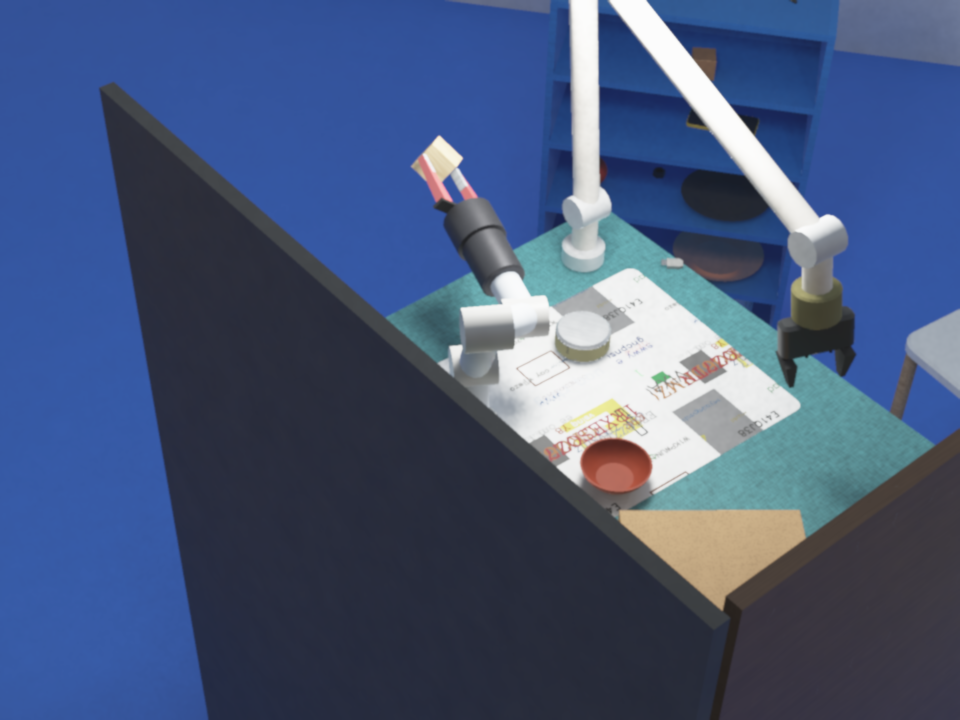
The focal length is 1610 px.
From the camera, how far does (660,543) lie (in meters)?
2.12

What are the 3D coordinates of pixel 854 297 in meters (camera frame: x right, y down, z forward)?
(0.928, -0.155, 3.989)

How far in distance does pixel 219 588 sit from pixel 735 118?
1029mm

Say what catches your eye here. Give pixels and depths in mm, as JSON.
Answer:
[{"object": "cube", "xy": [439, 159], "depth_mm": 2437}, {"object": "can", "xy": [582, 336], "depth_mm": 2424}]

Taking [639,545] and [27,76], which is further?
[27,76]

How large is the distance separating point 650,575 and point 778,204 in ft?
2.74

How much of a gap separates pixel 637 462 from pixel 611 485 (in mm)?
53

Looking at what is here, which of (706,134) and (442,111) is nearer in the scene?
(706,134)

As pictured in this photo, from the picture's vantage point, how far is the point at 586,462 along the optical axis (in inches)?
89.03

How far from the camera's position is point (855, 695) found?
5.663 ft

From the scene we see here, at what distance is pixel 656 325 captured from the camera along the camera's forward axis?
2497 mm

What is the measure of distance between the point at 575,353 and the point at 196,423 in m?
0.59

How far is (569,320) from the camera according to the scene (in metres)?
2.45

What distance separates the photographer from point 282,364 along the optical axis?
72.50 inches

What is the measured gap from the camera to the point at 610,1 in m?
2.23

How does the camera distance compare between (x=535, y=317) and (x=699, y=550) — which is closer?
(x=699, y=550)

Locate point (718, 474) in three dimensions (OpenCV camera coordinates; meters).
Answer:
(0.337, 0.162, 2.275)

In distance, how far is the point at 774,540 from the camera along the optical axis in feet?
6.99
